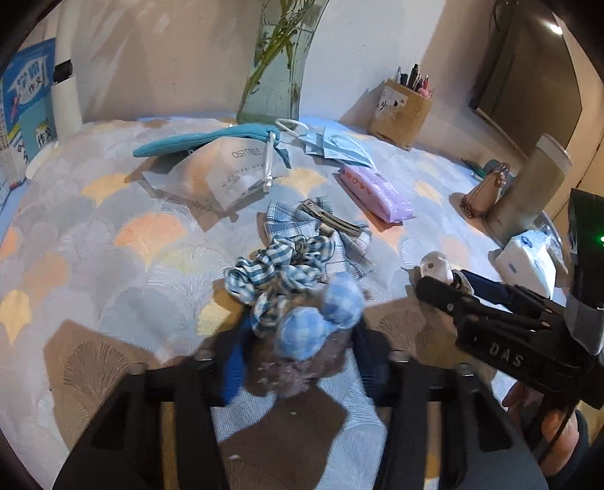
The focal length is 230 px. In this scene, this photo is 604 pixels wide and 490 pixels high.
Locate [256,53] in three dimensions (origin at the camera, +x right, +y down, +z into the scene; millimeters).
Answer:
(-55, -253, 213)

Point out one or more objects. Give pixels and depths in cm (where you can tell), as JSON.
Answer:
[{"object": "packet", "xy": [236, 166], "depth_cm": 13.4}, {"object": "blue checked scrunchie", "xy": [274, 272]}, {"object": "plaid bow clip", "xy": [325, 226], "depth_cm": 17.0}]

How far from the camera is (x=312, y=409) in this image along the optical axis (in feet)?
0.327

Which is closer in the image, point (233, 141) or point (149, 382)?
point (149, 382)

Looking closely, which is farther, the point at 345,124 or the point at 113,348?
the point at 345,124

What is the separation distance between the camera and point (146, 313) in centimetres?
10.7

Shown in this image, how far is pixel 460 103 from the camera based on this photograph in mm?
384

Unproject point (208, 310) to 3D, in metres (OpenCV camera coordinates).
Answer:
(-0.051, 0.033, 0.121)

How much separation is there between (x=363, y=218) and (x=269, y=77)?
235 mm

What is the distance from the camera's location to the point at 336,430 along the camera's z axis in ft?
0.308

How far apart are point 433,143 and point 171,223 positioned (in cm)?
61.0

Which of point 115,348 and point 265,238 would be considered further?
point 265,238

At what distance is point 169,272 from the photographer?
12.7 cm

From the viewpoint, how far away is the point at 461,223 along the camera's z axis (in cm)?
25.7

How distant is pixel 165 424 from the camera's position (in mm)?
75

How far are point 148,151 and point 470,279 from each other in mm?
295

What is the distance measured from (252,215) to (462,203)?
0.325 m

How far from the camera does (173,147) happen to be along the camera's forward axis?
0.497ft
